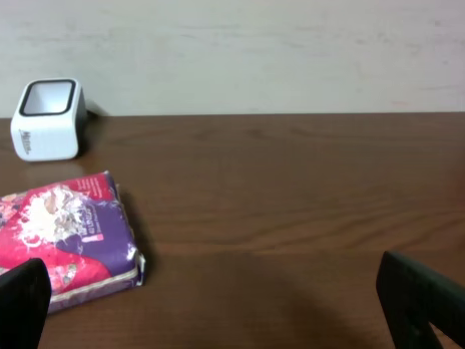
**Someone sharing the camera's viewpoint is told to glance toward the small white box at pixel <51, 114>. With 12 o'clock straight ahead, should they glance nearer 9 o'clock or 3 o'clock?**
9 o'clock

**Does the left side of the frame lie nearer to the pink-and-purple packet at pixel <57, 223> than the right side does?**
yes

